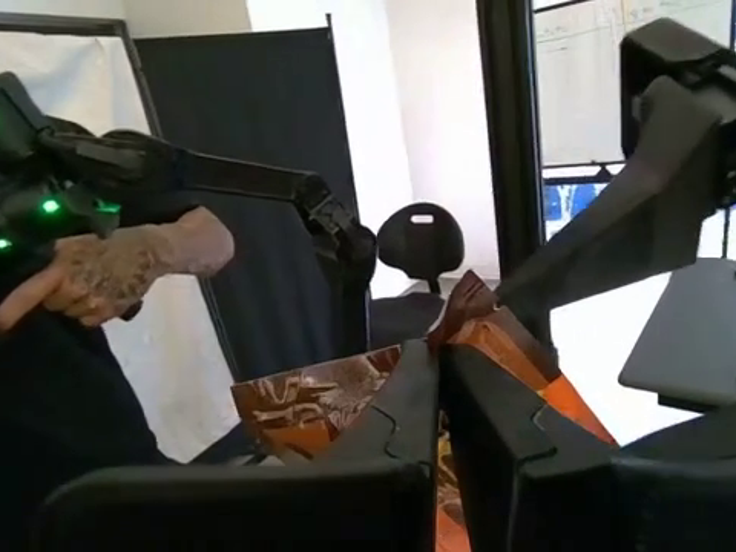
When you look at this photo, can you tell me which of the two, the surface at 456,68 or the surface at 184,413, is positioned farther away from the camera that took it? Of the two, the surface at 456,68 and the surface at 184,413, the farther is the surface at 456,68.
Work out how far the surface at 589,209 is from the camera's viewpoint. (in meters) The surface at 589,209 sits 0.15 m from the camera.
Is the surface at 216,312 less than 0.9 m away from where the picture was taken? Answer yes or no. No.
